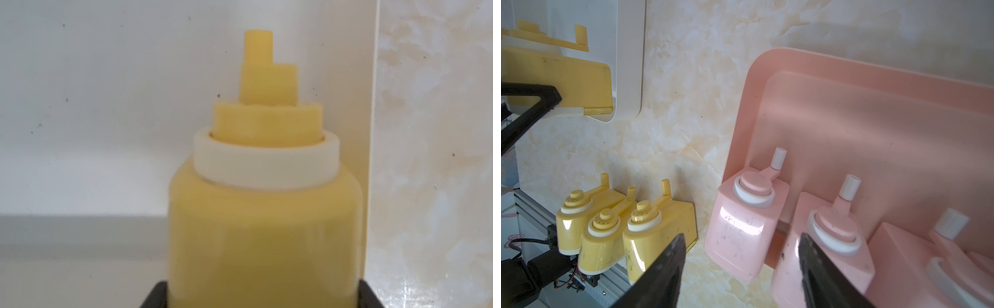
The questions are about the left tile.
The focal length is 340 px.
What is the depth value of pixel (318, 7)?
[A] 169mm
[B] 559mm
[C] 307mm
[A]
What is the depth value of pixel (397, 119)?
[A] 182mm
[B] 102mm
[A]
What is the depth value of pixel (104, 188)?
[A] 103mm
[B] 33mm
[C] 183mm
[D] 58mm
[C]
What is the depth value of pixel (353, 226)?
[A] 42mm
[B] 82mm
[B]
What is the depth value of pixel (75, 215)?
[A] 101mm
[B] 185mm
[B]
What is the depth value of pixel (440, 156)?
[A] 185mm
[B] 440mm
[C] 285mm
[A]
